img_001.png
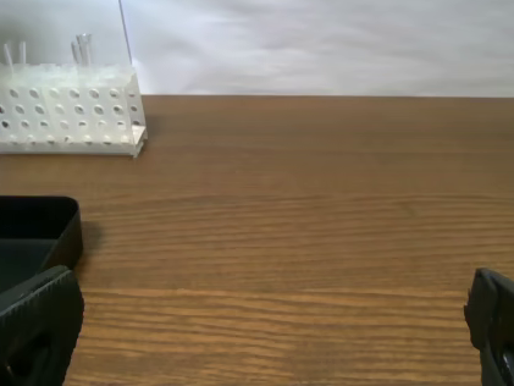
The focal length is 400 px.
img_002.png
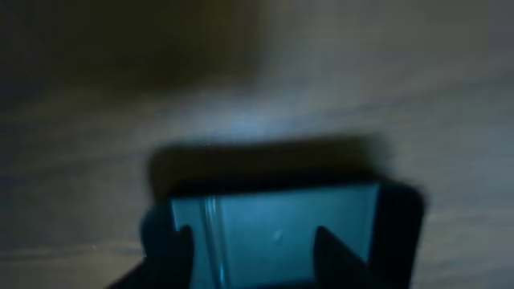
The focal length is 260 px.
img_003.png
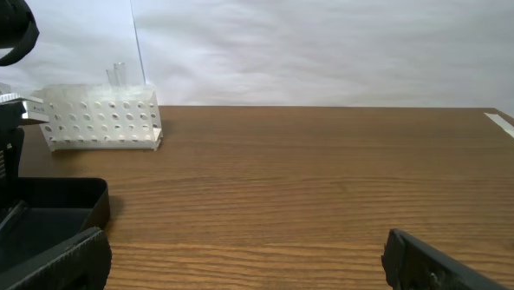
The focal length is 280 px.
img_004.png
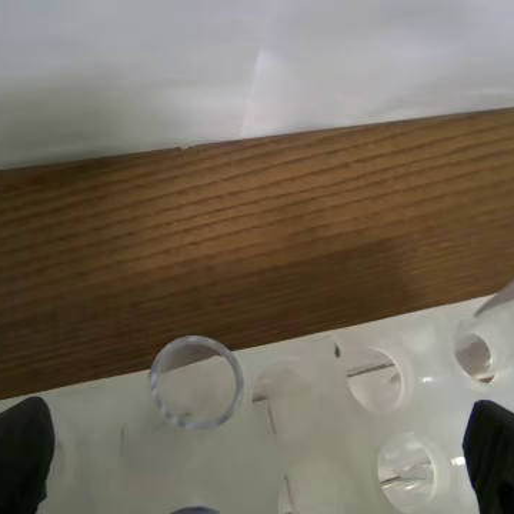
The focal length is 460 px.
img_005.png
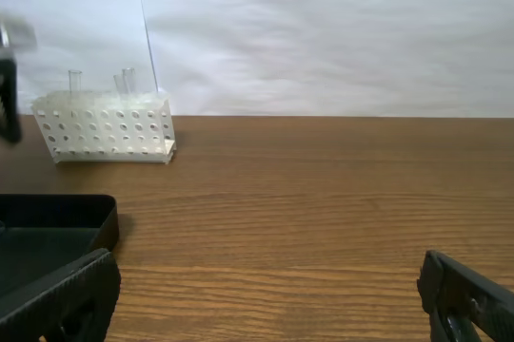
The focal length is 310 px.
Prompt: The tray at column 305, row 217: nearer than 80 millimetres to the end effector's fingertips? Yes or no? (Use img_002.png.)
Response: No

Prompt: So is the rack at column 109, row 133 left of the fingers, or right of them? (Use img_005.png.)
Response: Left

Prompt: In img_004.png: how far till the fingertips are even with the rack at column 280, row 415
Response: 14 millimetres

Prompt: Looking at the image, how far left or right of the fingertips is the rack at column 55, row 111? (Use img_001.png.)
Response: 251 millimetres to the left

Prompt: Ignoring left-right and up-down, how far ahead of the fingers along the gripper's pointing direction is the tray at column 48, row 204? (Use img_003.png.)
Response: 201 millimetres

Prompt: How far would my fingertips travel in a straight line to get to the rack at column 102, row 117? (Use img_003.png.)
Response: 426 millimetres

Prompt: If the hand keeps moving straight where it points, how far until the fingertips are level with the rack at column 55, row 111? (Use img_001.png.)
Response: 348 millimetres

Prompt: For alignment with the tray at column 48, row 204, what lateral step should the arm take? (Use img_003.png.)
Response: 246 millimetres to the left

